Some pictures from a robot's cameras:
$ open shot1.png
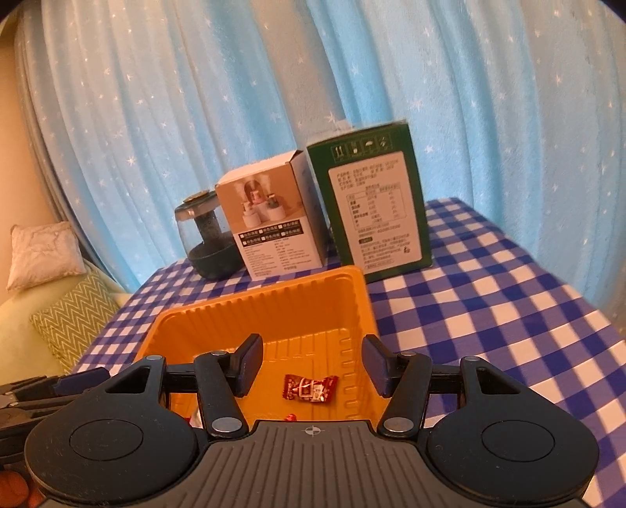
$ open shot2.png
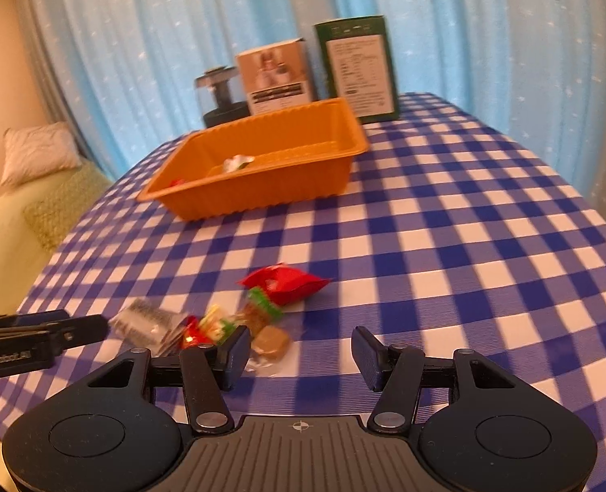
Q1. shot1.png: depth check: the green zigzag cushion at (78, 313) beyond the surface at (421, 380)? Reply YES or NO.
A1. YES

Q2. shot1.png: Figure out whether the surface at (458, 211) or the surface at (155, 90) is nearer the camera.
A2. surface at (458, 211)

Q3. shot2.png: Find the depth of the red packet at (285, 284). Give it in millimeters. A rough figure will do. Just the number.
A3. 210

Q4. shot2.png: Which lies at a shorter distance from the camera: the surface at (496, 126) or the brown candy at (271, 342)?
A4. brown candy at (271, 342)

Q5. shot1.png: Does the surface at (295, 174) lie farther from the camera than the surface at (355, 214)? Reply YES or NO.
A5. YES

